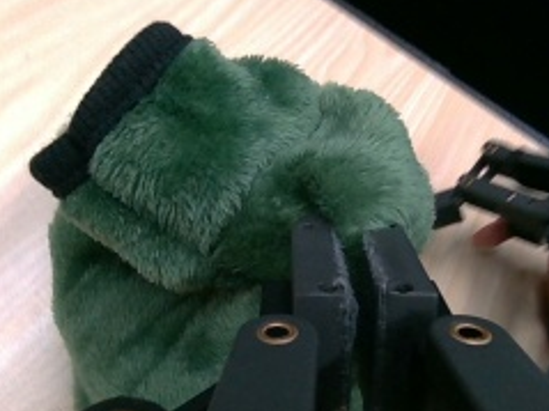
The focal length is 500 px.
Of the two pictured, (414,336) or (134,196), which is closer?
(414,336)

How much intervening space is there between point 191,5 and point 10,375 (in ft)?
0.82

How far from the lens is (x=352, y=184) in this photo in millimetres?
106

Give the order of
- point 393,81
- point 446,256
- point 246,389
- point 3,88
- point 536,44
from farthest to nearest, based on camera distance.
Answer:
point 536,44, point 393,81, point 446,256, point 3,88, point 246,389

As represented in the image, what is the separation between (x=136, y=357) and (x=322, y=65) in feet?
0.84

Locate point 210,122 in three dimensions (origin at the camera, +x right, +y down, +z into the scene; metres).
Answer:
(-0.017, -0.021, 0.132)

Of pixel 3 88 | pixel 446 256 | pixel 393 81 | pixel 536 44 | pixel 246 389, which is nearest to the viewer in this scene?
pixel 246 389

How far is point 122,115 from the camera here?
5.36 inches

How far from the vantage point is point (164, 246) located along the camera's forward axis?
126 mm

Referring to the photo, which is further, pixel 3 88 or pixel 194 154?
pixel 3 88

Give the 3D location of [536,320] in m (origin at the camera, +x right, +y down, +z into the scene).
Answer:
(0.151, 0.066, 0.276)

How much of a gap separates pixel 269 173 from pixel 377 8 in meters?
1.34

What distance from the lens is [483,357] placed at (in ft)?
0.21

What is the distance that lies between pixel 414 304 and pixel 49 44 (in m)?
0.27

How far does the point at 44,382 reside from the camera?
186 mm

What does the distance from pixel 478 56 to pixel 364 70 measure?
1.03m

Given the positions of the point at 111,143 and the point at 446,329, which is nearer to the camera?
the point at 446,329

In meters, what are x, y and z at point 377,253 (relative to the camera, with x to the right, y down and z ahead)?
(0.019, 0.009, 0.090)

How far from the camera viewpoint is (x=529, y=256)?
0.30 meters

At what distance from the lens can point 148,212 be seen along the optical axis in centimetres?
12.7

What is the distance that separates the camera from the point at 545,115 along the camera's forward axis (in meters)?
1.23

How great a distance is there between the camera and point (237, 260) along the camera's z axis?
0.12 meters

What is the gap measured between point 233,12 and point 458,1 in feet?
3.34
